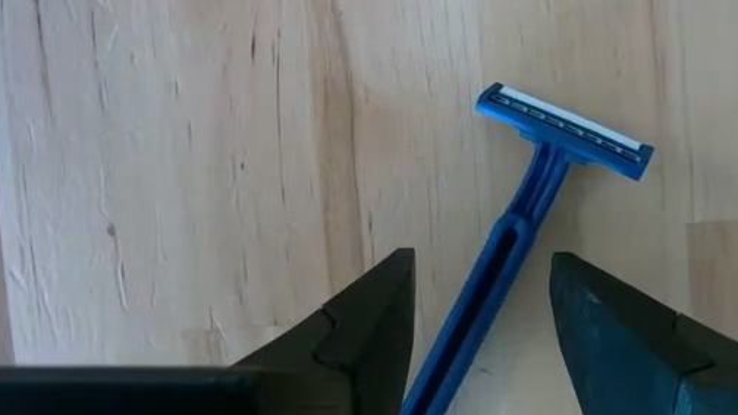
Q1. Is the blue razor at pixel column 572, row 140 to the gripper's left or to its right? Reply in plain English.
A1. Should be right.

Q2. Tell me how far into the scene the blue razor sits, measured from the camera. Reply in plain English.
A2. 107 mm, roughly.

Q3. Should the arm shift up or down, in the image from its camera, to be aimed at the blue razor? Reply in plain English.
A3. It's up.

